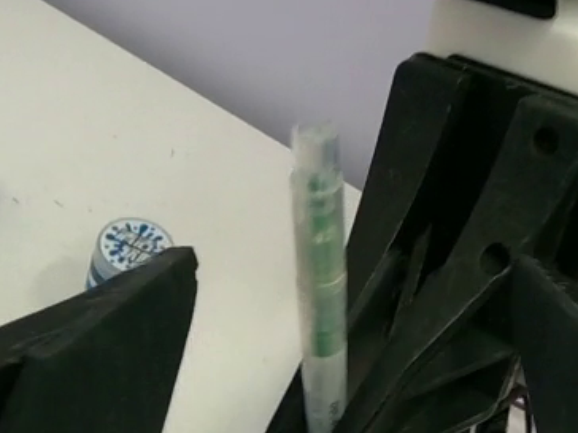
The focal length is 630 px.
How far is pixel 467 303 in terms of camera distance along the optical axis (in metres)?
0.155

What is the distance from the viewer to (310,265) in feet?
0.396

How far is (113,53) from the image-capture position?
32.61 inches

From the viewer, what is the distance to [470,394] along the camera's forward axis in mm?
189

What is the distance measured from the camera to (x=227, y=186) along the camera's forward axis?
0.736 metres

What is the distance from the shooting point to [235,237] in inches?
27.05

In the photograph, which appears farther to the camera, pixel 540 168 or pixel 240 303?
pixel 240 303

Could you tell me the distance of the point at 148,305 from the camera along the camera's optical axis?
0.128 metres

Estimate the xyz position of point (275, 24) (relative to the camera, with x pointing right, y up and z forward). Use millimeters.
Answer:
(-16, 240, 780)

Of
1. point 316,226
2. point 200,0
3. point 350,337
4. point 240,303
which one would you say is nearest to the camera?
point 316,226

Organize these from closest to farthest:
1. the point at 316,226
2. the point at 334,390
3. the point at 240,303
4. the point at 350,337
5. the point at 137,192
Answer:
the point at 316,226 → the point at 334,390 → the point at 350,337 → the point at 240,303 → the point at 137,192

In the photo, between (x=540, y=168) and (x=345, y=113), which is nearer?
(x=540, y=168)

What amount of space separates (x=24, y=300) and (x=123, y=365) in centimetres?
48.2

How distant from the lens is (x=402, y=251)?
177 millimetres

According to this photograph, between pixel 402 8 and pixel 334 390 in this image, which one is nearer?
pixel 334 390

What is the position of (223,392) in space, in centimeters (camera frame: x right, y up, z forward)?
(-5.6, -15.3, 55.9)

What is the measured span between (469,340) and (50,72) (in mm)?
701

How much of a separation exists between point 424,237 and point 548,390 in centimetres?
7.9

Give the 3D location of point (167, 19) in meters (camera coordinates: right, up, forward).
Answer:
(-0.157, 0.259, 0.838)

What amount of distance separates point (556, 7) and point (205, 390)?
470mm

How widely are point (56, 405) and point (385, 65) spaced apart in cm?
70.9

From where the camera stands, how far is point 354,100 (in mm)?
796

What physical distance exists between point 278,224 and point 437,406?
1.779 feet
